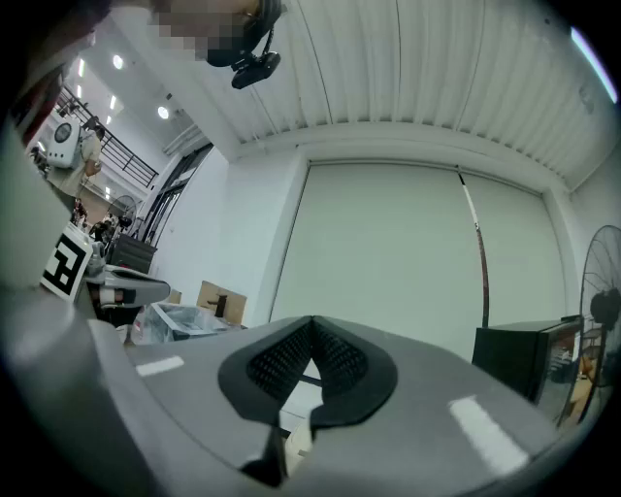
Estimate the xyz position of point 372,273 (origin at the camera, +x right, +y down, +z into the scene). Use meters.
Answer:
(0.442, 0.211, 1.042)

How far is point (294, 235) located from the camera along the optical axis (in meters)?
1.331

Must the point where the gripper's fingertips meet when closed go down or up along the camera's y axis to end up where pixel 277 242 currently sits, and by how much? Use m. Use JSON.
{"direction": "up", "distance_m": 0.077}

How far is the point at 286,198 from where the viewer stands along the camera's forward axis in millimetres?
1269

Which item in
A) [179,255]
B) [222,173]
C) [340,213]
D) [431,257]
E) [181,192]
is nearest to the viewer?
[431,257]

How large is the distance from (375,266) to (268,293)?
85.1cm

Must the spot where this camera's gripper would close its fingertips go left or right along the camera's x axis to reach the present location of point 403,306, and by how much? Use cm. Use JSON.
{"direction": "right", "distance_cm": 64.5}

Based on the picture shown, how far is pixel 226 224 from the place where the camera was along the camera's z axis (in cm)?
138.2

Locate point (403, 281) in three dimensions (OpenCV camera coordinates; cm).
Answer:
(66.0, 26.4, 96.1)

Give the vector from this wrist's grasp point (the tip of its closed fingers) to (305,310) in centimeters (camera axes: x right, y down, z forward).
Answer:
(-5.3, 44.7, 96.3)

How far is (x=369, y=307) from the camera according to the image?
0.963m

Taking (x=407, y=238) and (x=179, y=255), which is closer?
(x=407, y=238)

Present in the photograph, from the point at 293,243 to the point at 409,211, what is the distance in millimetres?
1072

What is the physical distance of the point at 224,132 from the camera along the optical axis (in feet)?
5.098

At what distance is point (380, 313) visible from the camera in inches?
36.50

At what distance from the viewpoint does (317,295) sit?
3.562 feet

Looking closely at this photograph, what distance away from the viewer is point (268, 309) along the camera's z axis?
1.104 metres

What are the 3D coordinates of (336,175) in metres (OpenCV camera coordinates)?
(0.249, -0.750, 1.477)

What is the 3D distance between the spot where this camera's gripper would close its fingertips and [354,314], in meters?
1.017

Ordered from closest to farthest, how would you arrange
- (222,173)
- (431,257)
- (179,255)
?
(431,257), (179,255), (222,173)

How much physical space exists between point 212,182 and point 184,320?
75.76 inches

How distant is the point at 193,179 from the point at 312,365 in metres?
3.442

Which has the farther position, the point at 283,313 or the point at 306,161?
the point at 306,161

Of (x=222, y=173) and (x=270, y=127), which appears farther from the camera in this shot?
(x=222, y=173)

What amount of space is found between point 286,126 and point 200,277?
1.998 meters

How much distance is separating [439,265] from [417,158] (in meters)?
1.163

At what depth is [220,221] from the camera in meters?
1.435
